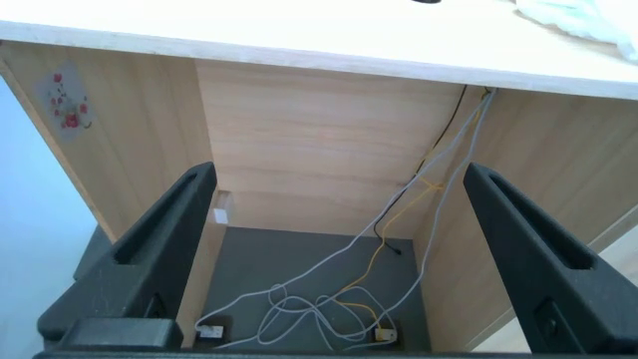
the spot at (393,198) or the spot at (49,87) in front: spot at (49,87)
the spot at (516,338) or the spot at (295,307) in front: spot at (516,338)
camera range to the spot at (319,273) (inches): 44.2
